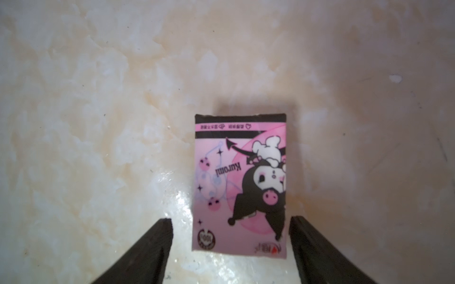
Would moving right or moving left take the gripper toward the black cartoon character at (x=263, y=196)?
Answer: right
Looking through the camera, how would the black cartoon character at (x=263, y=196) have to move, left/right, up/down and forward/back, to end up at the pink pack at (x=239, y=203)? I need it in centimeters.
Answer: 1.2 cm left; 0.4 cm down; 0.2 cm forward
